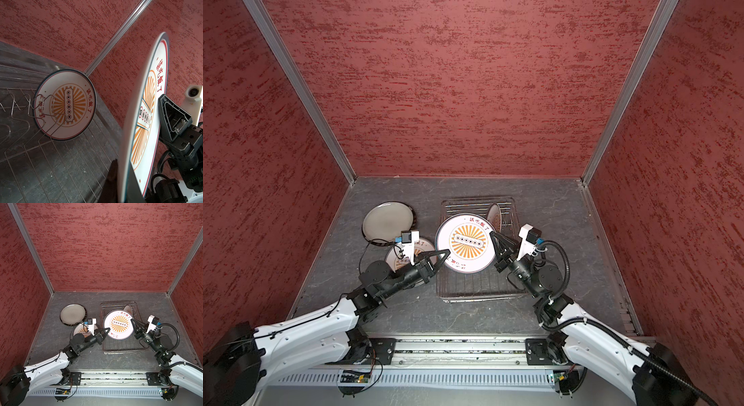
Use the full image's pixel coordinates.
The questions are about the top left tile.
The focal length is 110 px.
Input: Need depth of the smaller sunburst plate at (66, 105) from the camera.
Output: 0.334 m
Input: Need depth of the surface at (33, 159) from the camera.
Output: 0.292 m
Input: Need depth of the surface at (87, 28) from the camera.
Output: 0.647 m
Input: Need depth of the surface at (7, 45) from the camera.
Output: 0.488 m
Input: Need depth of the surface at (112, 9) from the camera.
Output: 0.626 m
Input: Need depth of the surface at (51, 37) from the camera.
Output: 0.585 m
